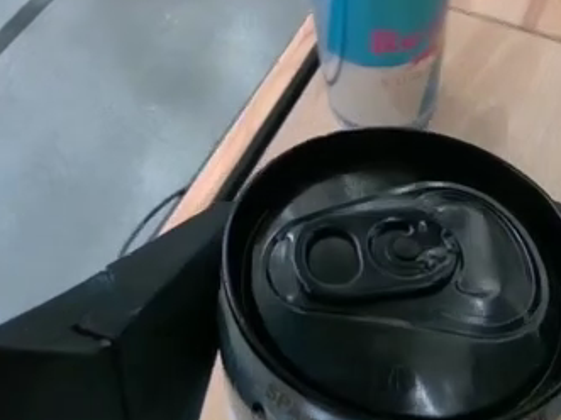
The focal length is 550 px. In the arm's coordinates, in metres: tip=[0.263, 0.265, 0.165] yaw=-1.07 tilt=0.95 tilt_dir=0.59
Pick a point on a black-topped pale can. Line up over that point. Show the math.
Black-topped pale can: at (404, 271)
Going straight down, the gripper lands at: (388, 227)
Error right in the image: about 0.003 m
Error up in the image: about -0.016 m
Image right, in the arm's axes = (cos(yaw), sin(yaw)) = (cos(-1.07), sin(-1.07)) = (0.480, -0.877)
Image up, in the arm's axes = (-sin(yaw), cos(yaw)) = (0.877, 0.480)
Move = error right * image right + error up * image up = 0.003 * (0.480, -0.877) + (-0.016) * (0.877, 0.480) = (-0.013, -0.010) m
Target = tip + move = (0.263, 0.265) + (-0.013, -0.010) = (0.250, 0.255) m
Distance to move = sqrt((-0.013)^2 + (-0.010)^2) = 0.016 m
Lined up before the move (within 0.02 m)? 0.016 < 0.02, so yes
